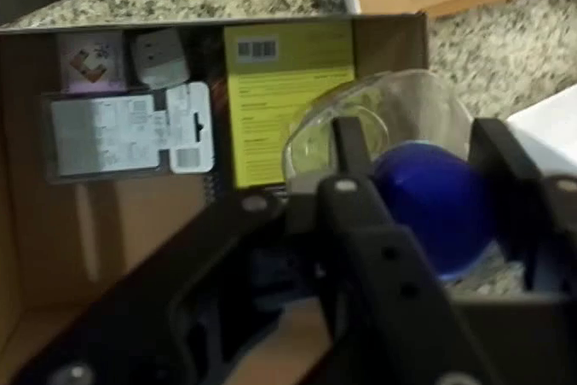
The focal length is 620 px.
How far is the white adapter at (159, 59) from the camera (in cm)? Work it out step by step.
Real size: about 5.1 cm
Edges: (135, 66), (184, 53)
Size in the image = sqrt((184 - 135)^2 + (66 - 53)^2) = 51 px
Distance = focal length * real size / size in the image = 620 * 5.1 / 51 = 62.0 cm
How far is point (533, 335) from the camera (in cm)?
9.0
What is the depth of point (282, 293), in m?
0.12
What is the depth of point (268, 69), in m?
0.67
